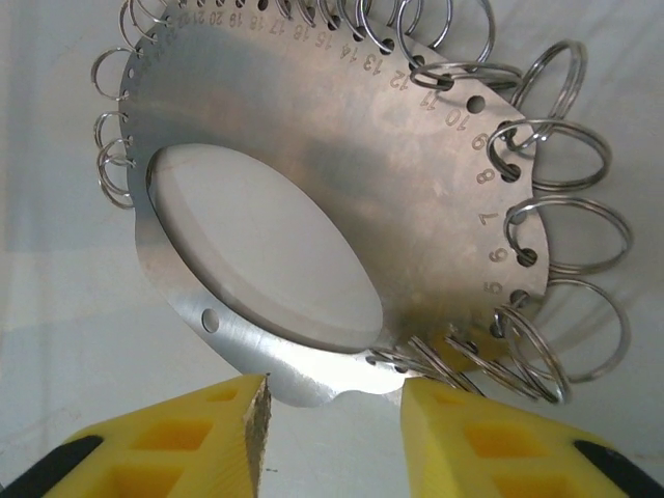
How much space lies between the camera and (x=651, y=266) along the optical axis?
0.082m

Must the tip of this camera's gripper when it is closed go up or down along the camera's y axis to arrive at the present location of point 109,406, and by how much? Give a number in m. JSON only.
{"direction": "down", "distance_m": 0.045}

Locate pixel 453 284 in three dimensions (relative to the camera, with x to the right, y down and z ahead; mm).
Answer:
(31, 9, 103)

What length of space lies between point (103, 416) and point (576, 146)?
235mm

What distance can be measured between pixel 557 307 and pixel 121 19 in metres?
0.201

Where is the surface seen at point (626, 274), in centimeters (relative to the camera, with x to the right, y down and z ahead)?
(6.2, 0.5, 8.4)

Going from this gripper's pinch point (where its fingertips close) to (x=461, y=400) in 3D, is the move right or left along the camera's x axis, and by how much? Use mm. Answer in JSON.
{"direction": "right", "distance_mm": 24}

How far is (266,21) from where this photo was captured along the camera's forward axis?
0.133m

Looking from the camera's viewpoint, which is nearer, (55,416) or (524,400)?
(524,400)

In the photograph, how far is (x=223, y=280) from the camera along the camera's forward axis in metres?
0.151

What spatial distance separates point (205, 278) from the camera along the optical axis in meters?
0.157

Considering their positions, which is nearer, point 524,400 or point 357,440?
point 524,400

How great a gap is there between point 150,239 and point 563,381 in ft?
0.514

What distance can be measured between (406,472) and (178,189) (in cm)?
12.9

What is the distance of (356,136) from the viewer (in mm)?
117

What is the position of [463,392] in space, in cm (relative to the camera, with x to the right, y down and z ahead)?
(2.6, 2.9, 8.0)

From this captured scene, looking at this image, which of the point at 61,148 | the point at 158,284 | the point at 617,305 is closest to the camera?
the point at 617,305

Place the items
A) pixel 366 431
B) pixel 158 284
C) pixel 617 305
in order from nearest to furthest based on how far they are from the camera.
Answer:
1. pixel 617 305
2. pixel 366 431
3. pixel 158 284

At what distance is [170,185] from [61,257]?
0.344ft

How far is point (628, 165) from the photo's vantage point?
0.271ft

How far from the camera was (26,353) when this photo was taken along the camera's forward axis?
10.10 inches

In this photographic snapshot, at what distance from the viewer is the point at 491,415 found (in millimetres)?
71

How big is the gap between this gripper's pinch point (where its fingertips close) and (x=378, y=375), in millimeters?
26

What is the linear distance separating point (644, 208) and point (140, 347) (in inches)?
7.45

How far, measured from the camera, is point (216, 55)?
146 mm

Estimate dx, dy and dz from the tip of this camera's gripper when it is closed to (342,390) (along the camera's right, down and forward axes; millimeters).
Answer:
(3, 10, 30)

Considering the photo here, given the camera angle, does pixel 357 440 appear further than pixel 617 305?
Yes
